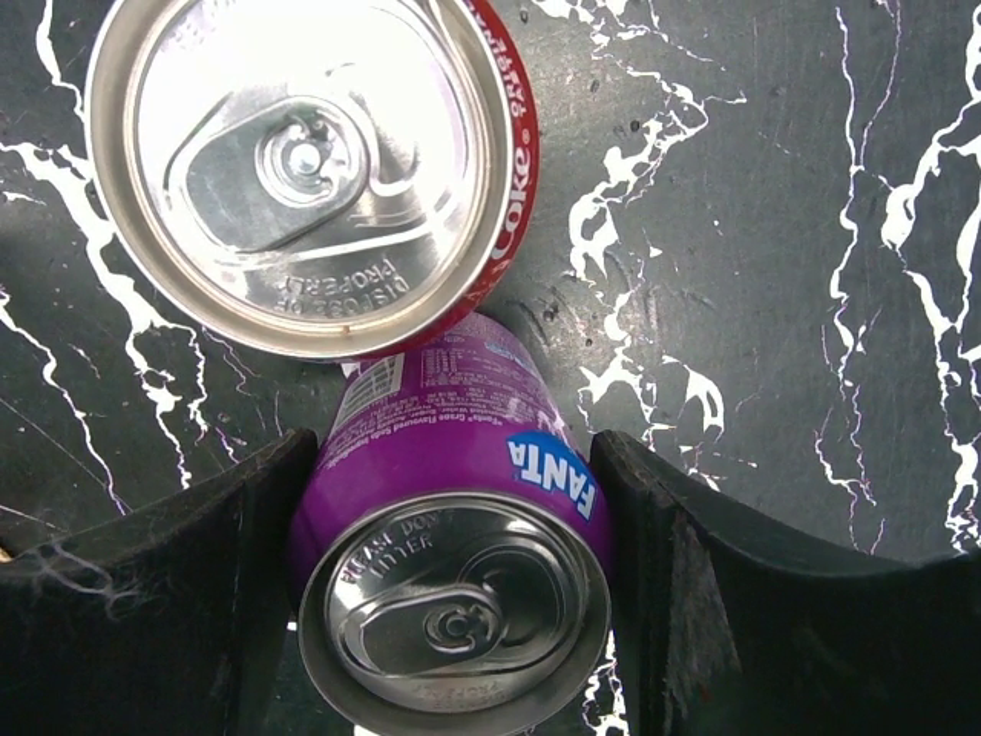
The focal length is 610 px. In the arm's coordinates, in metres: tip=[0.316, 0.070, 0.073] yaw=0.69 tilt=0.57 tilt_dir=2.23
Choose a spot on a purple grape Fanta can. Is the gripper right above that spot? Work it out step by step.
Purple grape Fanta can: at (451, 537)
Where the gripper would land: (458, 441)
Offset right in the image ≈ -0.001 m
Offset up in the image ≈ 0.007 m (as if seen from straight overhead; perspective puts the point's pixel below the landing spot)
Image right, in the arm's axes = (cos(yaw), sin(yaw)) = (cos(0.69), sin(0.69)) = (0.771, 0.637)
Image up, in the arm's axes = (-sin(yaw), cos(yaw)) = (-0.637, 0.771)
Move = offset right × image right + offset up × image up = -0.001 × (0.771, 0.637) + 0.007 × (-0.637, 0.771) = (-0.005, 0.005) m
Goal = tip + move = (0.316, 0.070) + (-0.005, 0.005) = (0.311, 0.075) m
Length of the move = √((-0.005)² + 0.005²) = 0.007 m
Lined up (within 0.02 m)? 0.007 < 0.02, so yes
